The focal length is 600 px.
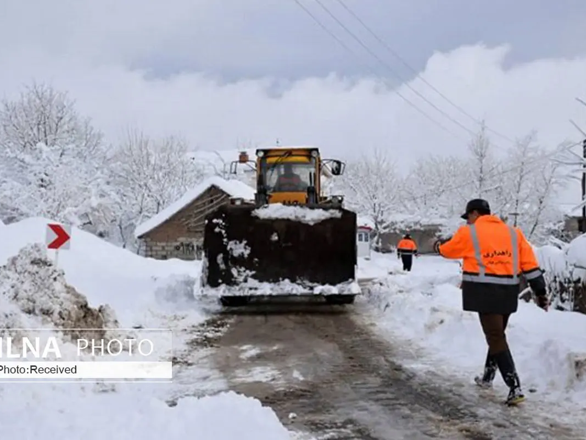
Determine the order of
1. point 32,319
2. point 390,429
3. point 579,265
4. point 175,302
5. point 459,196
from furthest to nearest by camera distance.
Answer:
point 459,196, point 175,302, point 579,265, point 32,319, point 390,429

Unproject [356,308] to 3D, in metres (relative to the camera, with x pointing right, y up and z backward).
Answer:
(1.21, -1.68, -11.43)

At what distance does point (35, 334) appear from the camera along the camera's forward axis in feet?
19.9

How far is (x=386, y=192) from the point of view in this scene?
5514 cm

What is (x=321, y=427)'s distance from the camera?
14.1 ft

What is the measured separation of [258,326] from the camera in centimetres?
906

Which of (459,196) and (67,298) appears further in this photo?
(459,196)

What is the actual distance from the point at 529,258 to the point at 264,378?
2665 mm

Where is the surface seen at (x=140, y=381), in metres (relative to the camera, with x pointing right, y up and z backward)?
(-1.42, -1.51, -5.60)

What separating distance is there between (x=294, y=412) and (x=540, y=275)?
245 cm

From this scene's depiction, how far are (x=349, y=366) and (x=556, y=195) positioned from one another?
3693 centimetres

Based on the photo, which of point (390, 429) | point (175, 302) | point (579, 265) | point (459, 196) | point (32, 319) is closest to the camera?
point (390, 429)

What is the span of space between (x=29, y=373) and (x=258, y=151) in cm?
864

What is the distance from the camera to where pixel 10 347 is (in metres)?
5.69

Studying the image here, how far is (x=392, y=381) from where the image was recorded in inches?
223

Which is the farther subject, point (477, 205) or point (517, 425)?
point (477, 205)

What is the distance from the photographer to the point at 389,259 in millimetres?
43630

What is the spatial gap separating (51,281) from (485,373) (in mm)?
4978

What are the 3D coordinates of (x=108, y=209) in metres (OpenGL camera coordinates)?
(-10.51, 0.58, -34.07)

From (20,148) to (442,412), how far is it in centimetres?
3341

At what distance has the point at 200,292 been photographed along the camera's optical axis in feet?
34.1

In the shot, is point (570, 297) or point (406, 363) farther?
point (570, 297)

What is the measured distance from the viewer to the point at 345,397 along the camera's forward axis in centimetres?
507
